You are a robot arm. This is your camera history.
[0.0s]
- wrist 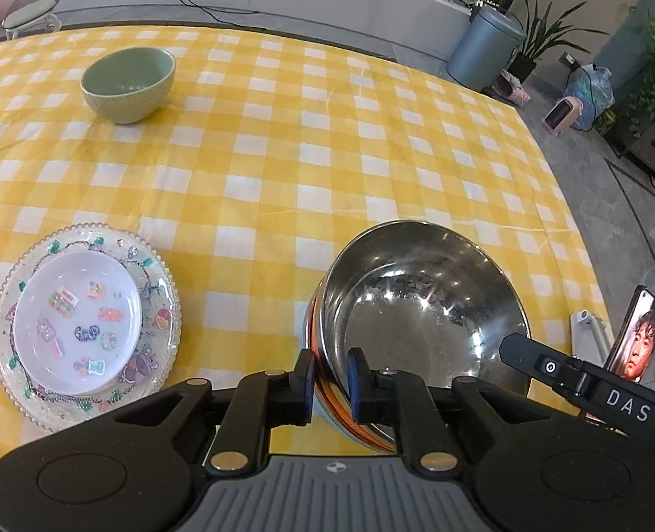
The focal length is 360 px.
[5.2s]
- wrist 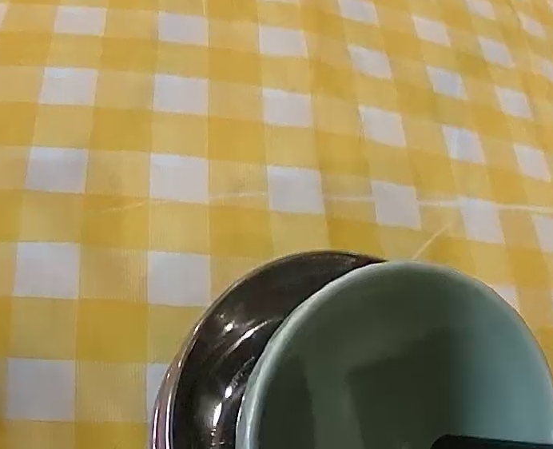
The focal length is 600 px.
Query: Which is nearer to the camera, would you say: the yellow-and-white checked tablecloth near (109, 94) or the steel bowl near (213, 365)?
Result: The steel bowl sits closer.
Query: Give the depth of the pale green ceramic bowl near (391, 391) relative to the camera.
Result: Approximately 17.6 cm.
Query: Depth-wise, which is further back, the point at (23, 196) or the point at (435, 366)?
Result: That's the point at (23, 196).
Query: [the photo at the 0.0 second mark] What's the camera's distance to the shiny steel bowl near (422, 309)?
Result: Close to 20.1 cm.
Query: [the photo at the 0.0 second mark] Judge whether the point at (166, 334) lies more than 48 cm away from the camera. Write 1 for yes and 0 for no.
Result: 0
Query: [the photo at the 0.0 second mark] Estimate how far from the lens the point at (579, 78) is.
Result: It's 161.3 cm away.
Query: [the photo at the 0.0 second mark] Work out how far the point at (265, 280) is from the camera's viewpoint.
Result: The depth is 26.9 cm.
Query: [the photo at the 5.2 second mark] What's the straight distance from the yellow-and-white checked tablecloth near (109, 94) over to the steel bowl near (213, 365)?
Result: Around 21.4 cm, point to point.
